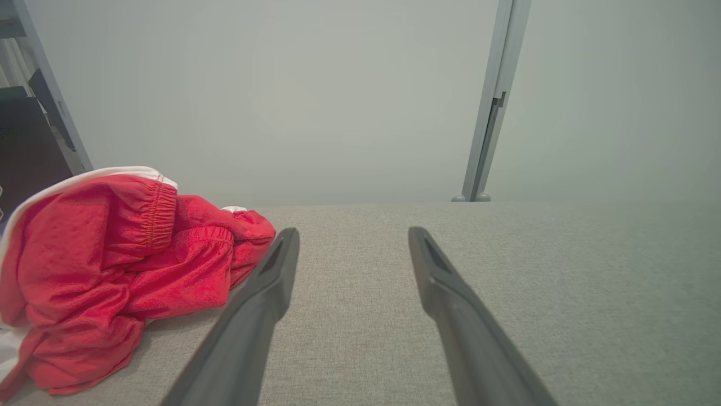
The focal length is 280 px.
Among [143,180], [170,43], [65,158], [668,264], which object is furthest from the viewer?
[65,158]

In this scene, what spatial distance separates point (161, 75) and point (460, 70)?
66.1 cm

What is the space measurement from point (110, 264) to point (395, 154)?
60.4cm

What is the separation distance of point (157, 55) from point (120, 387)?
0.654m

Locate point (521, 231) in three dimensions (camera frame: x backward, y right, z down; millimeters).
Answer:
(-371, 215, 22)

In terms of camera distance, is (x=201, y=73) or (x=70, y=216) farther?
(x=201, y=73)

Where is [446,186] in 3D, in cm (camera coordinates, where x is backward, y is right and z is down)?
(-75.7, 23.1, -7.7)

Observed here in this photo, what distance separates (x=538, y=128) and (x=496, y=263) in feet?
1.833

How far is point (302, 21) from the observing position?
56.2 centimetres

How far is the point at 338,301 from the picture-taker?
261 mm

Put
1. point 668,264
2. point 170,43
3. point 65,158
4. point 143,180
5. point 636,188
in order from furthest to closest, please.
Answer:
1. point 636,188
2. point 65,158
3. point 170,43
4. point 668,264
5. point 143,180

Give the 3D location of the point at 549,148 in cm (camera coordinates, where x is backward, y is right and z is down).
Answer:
(-72.1, 49.4, -17.5)

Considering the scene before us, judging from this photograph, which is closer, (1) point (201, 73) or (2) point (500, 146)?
(1) point (201, 73)

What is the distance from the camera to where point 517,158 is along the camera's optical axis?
28.88 inches

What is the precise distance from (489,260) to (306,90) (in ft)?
1.738

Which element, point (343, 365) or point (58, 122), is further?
point (58, 122)

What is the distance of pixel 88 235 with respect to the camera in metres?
0.192

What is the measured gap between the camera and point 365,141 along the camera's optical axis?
687mm

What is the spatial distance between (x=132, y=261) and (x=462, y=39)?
27.10 inches

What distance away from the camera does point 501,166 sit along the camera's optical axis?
2.445 feet

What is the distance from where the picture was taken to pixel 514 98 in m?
0.661

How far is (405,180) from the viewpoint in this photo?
0.741 m

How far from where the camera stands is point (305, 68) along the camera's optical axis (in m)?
0.605
